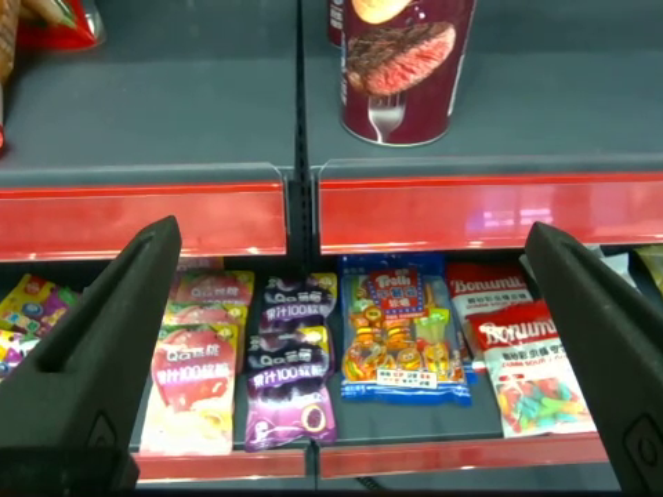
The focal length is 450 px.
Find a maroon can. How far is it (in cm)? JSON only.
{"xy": [404, 33], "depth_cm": 20.4}
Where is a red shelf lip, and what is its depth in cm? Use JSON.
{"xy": [561, 449], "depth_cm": 54.5}
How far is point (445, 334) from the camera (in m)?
0.59
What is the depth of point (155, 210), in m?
0.23
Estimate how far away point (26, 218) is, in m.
0.23
